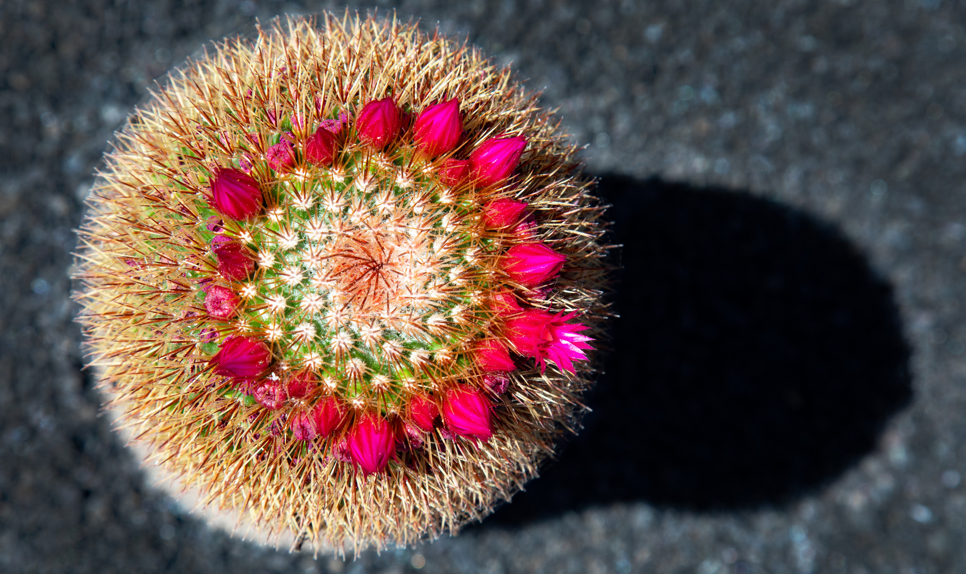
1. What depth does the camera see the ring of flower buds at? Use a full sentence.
The ring of flower buds sits 12.1 cm from the camera.
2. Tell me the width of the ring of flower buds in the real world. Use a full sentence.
To grasp the ring of flower buds, the gripper must open about 6.5 cm.
